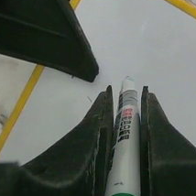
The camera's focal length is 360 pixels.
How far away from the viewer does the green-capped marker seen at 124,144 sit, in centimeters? 11.6 centimeters.
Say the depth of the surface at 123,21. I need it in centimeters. Its depth is about 23.8 centimeters.
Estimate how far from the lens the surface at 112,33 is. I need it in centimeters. It's 24.2 centimeters away.
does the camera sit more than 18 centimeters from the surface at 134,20 yes
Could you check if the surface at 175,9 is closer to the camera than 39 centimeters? yes
